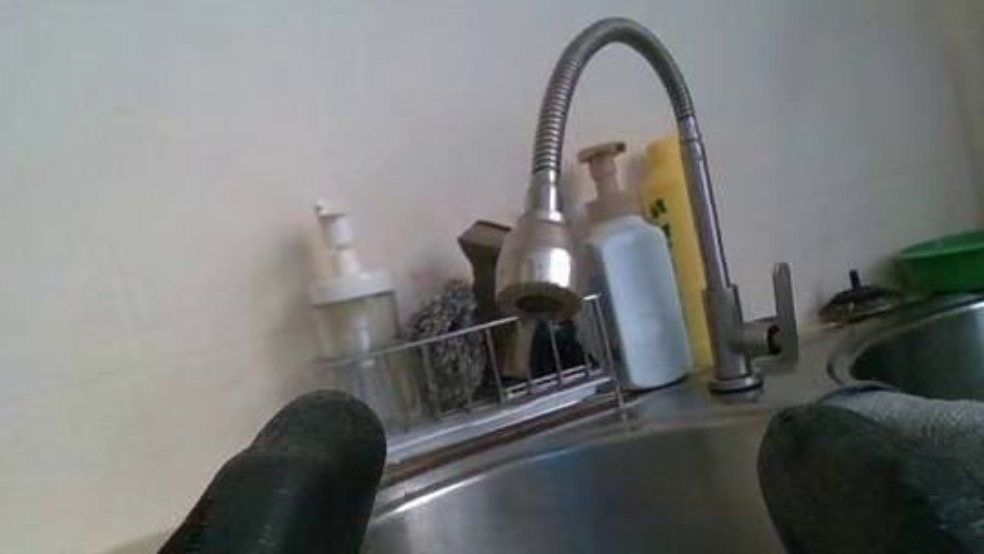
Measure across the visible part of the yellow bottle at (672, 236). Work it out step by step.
True size ≈ 18.8 cm
Edges: (654, 143), (699, 368)
Size in the image = √((699 - 654)² + (368 - 143)²) = 229 px
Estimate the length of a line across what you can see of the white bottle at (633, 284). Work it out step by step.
True size ≈ 19.1 cm
Edges: (602, 144), (657, 386)
Size in the image = √((657 - 602)² + (386 - 144)²) = 248 px
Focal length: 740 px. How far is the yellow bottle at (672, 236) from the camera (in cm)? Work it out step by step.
Distance = focal length × true size / size in the image = 740 × 18.8 / 229 = 60.8 cm
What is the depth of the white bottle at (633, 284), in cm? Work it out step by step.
Distance = focal length × true size / size in the image = 740 × 19.1 / 248 = 57.0 cm
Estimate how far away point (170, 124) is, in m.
0.494
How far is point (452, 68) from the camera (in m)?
0.570
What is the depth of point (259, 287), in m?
0.519
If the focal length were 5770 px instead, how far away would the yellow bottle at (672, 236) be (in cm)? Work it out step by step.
Distance = focal length × true size / size in the image = 5770 × 18.8 / 229 = 473.7 cm
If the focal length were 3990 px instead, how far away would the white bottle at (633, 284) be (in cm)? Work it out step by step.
Distance = focal length × true size / size in the image = 3990 × 19.1 / 248 = 307.3 cm
